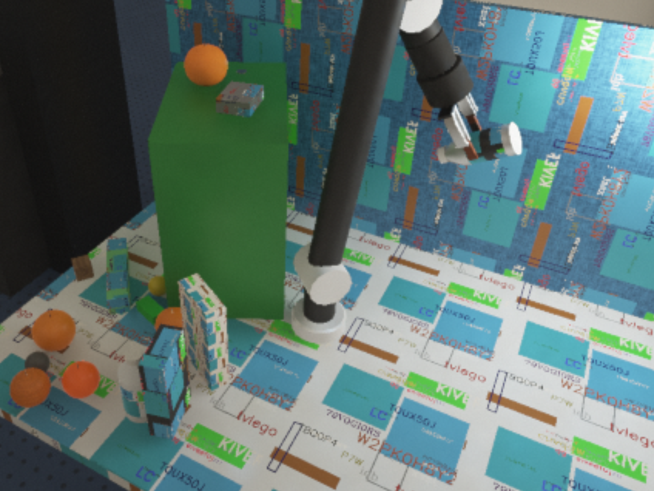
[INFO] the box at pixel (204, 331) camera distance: 1.00 m
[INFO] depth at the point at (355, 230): 1.49 m
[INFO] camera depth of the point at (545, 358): 1.21 m
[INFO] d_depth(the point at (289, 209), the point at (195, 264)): 0.40 m
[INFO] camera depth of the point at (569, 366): 1.20 m
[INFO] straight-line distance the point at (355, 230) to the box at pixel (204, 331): 0.58 m
